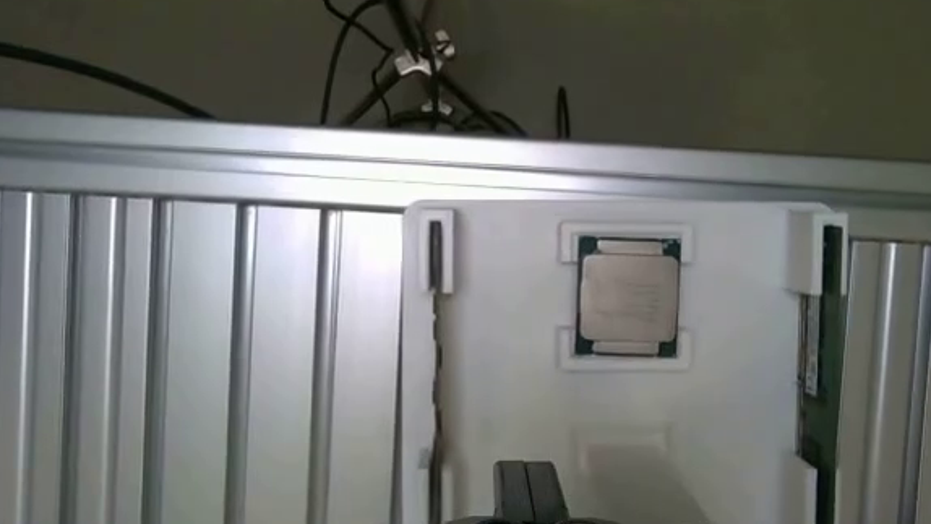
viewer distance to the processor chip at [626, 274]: 11 in
